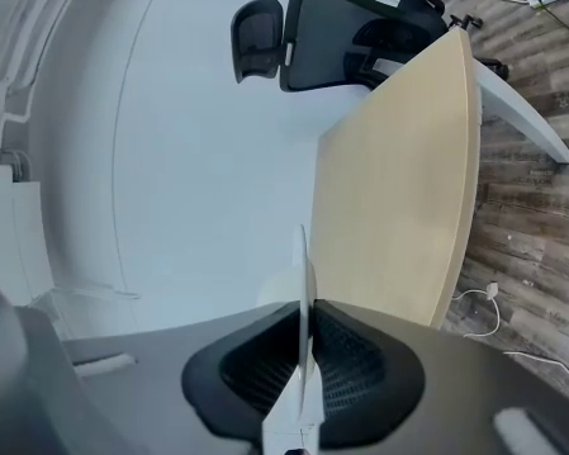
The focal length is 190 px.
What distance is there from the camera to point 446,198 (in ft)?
0.707

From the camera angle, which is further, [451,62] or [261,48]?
[261,48]

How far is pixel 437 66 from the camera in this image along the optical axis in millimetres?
193

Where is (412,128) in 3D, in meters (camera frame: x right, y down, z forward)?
(0.239, -0.187, 0.284)

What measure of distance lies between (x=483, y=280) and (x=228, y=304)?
158.3cm

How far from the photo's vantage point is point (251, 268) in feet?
4.192

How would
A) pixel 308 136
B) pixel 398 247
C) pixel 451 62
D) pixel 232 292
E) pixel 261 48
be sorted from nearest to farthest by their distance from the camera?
pixel 451 62, pixel 398 247, pixel 261 48, pixel 308 136, pixel 232 292

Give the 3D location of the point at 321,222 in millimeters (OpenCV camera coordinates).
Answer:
(183, -25, 945)

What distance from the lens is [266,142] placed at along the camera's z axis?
1.105 meters

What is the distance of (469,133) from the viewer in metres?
0.167

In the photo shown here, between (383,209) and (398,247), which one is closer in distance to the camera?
(398,247)

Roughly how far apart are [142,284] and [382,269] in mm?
1654

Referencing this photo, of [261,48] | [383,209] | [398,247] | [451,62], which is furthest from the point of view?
[261,48]

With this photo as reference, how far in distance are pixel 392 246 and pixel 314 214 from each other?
2.484 feet

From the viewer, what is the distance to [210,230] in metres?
1.227

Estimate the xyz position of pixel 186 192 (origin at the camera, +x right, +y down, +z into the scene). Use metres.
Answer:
(-0.631, -0.218, 1.178)

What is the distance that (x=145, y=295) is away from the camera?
1350 mm

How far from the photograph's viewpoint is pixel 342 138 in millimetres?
679

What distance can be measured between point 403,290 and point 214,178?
1.152 m

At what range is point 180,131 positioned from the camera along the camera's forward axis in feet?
3.583

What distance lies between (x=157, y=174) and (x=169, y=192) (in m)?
0.147

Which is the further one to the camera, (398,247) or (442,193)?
(398,247)

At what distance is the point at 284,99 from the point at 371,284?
3.737 ft
